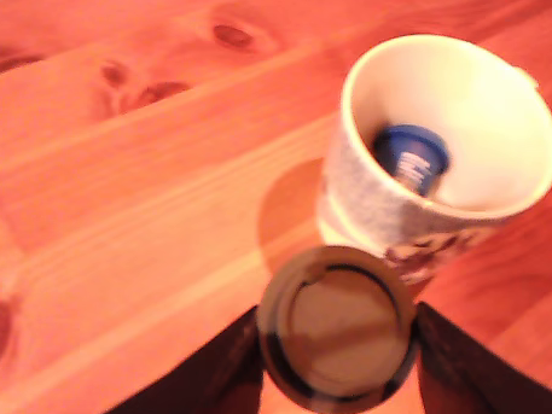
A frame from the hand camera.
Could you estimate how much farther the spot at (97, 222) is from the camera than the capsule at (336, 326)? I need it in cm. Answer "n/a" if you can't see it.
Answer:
12.9 cm
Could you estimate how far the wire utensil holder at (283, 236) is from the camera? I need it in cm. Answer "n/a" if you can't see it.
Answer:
n/a
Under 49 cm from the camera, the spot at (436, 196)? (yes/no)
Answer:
yes
